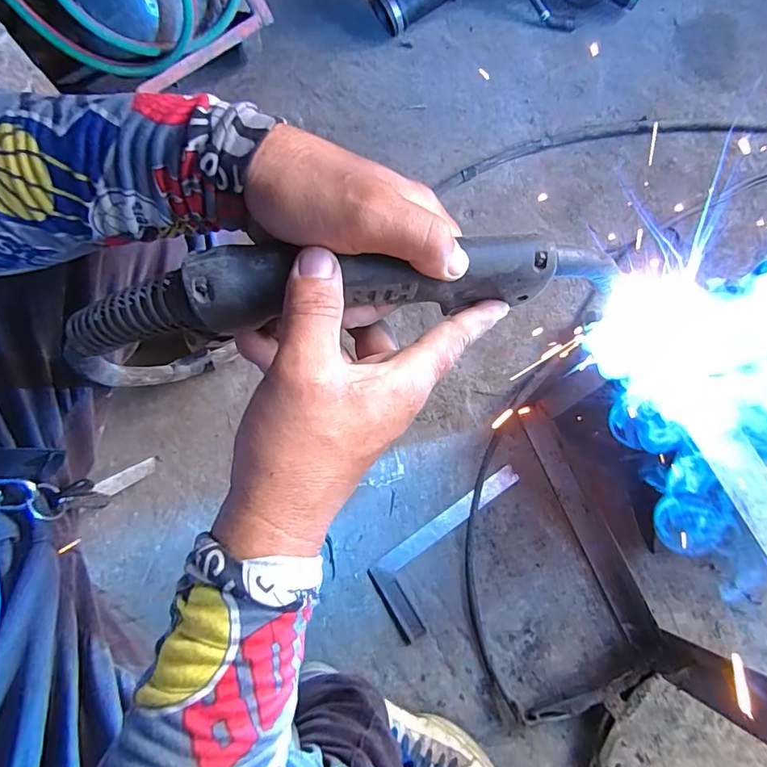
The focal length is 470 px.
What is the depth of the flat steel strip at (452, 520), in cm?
68.5
